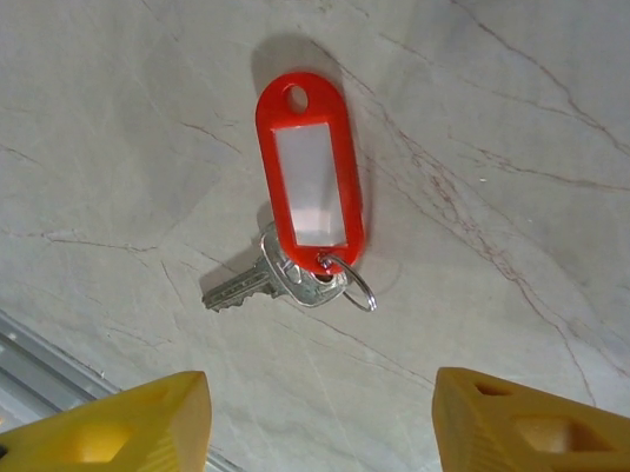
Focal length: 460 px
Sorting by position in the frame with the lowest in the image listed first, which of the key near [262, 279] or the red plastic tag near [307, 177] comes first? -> The key
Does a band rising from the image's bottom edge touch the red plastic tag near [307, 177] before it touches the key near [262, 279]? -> No
